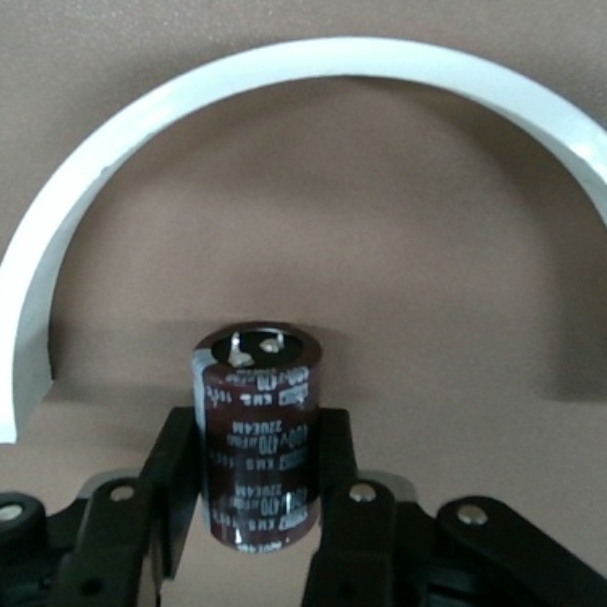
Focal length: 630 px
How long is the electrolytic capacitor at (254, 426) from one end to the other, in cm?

around 5.2 centimetres

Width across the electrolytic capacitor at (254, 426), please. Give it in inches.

around 1.0 inches

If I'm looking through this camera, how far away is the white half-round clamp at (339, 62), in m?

around 0.120 metres

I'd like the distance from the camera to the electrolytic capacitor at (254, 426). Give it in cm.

around 13.4 centimetres

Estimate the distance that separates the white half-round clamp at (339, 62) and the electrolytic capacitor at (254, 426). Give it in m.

around 0.077 metres

